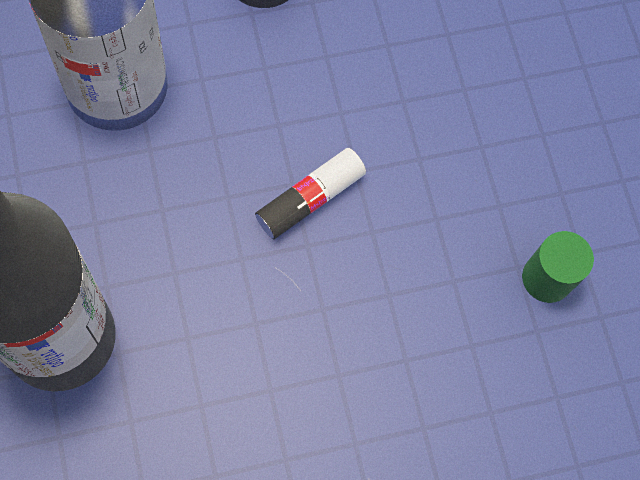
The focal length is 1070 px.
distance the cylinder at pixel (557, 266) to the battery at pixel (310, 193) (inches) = 5.4
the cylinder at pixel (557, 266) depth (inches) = 22.1
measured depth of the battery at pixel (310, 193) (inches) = 23.3
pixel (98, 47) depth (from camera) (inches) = 20.6
